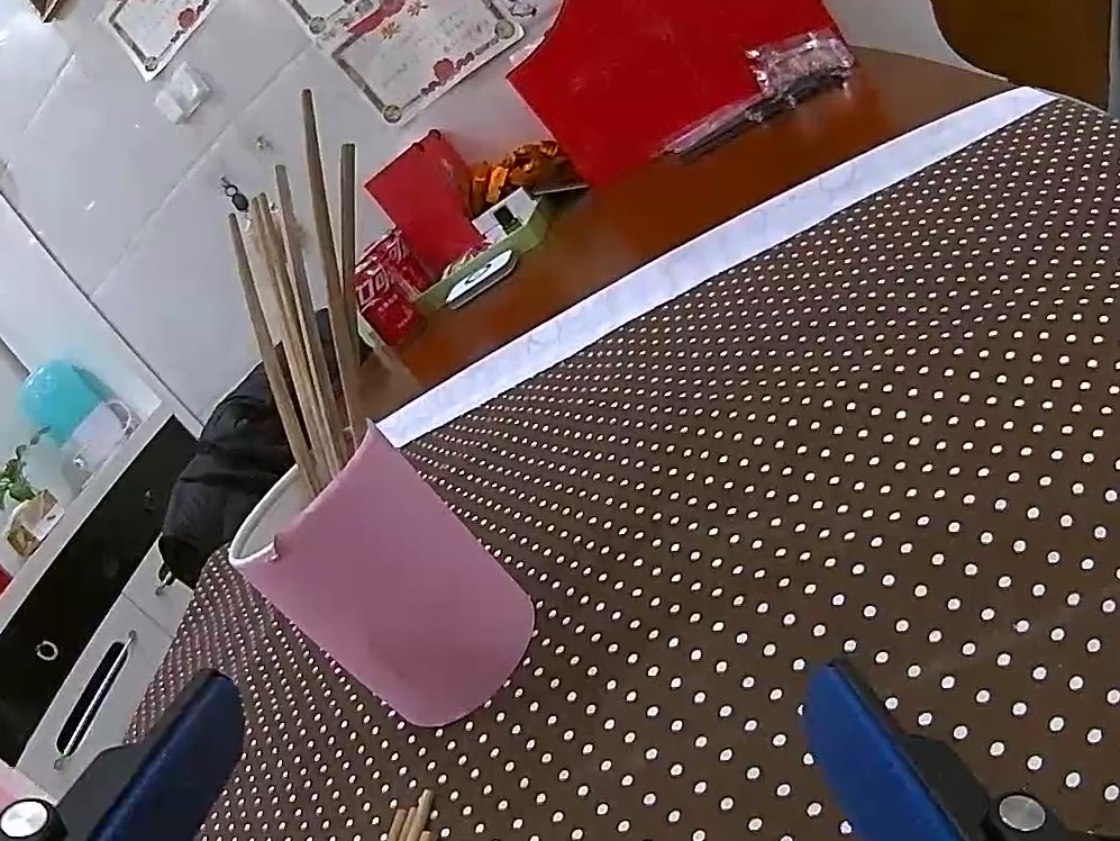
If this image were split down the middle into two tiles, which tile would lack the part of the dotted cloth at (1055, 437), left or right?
left
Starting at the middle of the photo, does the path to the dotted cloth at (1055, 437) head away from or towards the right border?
towards
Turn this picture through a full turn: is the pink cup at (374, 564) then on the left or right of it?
left
